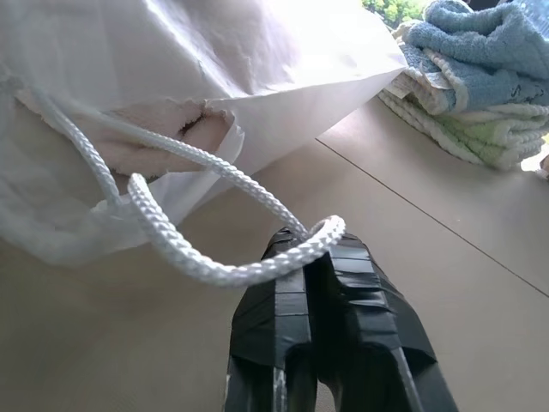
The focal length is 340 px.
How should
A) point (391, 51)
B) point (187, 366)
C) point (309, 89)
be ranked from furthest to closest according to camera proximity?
point (391, 51) > point (309, 89) > point (187, 366)

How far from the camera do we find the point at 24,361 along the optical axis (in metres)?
0.083

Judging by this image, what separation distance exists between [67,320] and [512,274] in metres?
0.201

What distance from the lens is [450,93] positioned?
0.809 ft

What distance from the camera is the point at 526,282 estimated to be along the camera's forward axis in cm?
17.4

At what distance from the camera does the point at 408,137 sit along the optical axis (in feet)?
0.862

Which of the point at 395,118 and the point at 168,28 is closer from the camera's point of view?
the point at 168,28

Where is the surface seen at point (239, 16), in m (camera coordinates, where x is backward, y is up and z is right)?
(-0.119, 0.067, -0.011)

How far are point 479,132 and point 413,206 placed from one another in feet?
0.388

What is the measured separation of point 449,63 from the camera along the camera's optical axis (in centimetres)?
25.8

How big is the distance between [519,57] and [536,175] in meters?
0.108

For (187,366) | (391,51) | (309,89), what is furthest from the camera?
(391,51)

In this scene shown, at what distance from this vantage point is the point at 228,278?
6.0 cm

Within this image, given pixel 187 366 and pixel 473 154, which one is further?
pixel 473 154

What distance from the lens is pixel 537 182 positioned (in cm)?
28.1

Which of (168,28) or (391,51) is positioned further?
(391,51)

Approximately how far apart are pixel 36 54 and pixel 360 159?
170 millimetres

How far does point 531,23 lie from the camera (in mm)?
240

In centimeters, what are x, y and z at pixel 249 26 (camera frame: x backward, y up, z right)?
(-12.1, 6.5, -0.7)

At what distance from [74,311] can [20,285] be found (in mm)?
17

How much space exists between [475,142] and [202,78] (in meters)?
0.243

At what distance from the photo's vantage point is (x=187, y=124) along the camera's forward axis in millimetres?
126

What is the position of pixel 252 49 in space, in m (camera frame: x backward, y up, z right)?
(-0.123, 0.057, -0.006)
